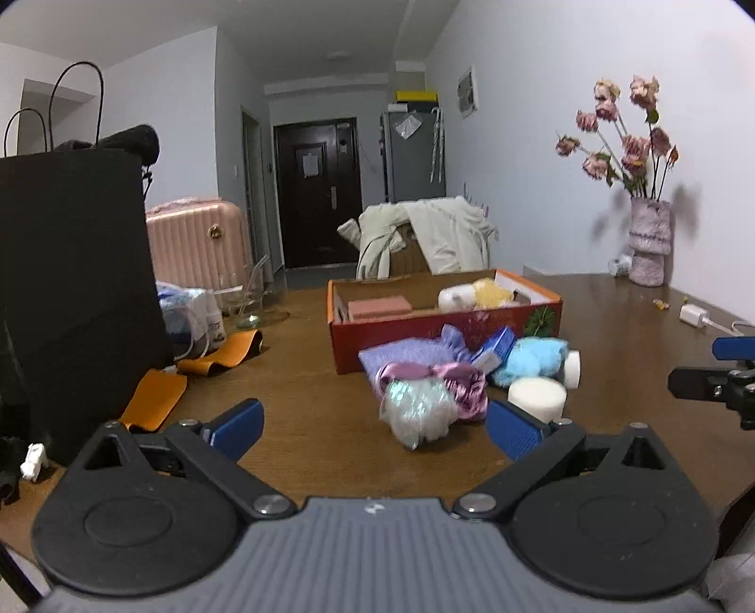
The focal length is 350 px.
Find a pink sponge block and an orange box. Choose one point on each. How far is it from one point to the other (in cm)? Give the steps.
Pink sponge block: at (391, 305), depth ≈ 59.3 cm
Orange box: at (536, 313), depth ≈ 44.9 cm
Offset across the image ≈ 19.3 cm
Depth offset = 59.3 - 44.9 = 14.4 cm
Straight-line distance = √(offset across the image² + depth offset²) = √(19.3² + 14.4²) = 24.1 cm
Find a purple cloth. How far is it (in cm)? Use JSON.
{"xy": [465, 382], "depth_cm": 34.1}
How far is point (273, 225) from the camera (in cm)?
447.1
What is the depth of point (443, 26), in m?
2.285
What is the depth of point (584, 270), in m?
1.195
